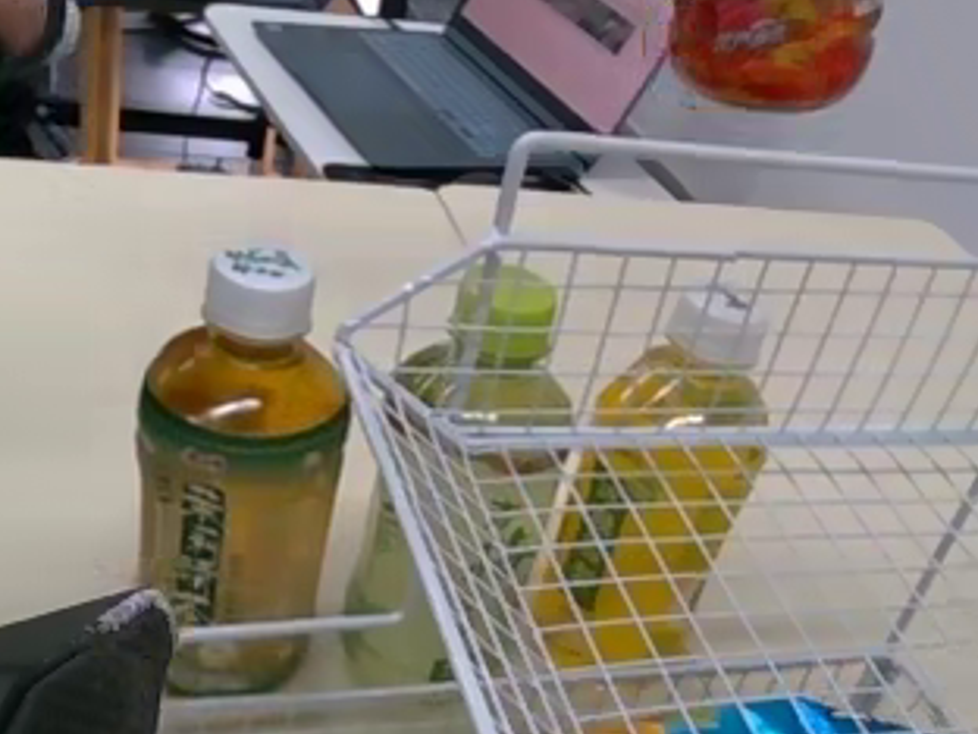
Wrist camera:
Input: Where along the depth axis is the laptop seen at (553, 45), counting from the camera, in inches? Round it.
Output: 46 inches.
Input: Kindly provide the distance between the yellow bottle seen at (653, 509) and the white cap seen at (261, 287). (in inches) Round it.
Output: 5 inches.
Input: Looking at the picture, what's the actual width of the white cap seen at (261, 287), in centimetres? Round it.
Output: 3 centimetres.
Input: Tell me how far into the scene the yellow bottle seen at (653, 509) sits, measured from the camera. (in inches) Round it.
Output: 15 inches.
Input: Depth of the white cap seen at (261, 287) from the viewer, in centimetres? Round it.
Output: 32 centimetres.
